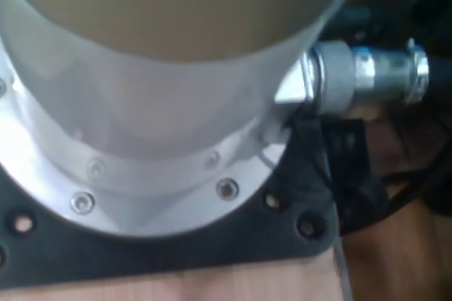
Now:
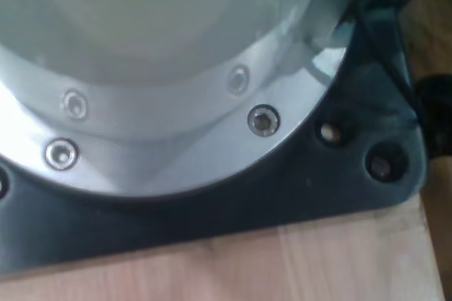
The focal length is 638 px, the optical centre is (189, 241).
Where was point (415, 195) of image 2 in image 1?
[330, 249]
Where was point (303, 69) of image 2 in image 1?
[255, 157]
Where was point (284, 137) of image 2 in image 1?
[241, 202]
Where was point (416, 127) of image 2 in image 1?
[333, 202]
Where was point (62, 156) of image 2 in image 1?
[82, 204]
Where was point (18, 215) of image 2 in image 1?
[42, 245]
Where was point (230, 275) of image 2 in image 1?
[195, 299]
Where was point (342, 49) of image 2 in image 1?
[283, 145]
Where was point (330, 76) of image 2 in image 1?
[274, 162]
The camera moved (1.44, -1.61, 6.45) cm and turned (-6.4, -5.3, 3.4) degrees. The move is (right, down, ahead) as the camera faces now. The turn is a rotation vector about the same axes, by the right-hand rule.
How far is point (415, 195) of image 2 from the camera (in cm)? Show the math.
Same point in image 1: (330, 249)
Lens distortion: small
Corrected for the turn = (330, 249) rotated by (6.4, 5.3, -3.4) degrees = (392, 166)
Disparity in y = 166 - 195 = -29 px
Pixels from centre = 166 - 241 = -75 px
Depth = (focal length · move down - pixels from centre · move ahead) / disparity = (638 · (-1.61) - (-75) · 6.45) / (-29) = (-1027.18 - (-483.75)) / (-29) = -543.43 / (-29) = 18.7 cm
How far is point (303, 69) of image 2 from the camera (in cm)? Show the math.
Same point in image 1: (255, 157)
Lens distortion: small
Corrected for the turn = (255, 157) rotated by (6.4, 5.3, -3.4) degrees = (310, 76)
Disparity in x = 310 - 303 = 7 px, too small to triangulate
Estimated depth ≈ 14.6 cm
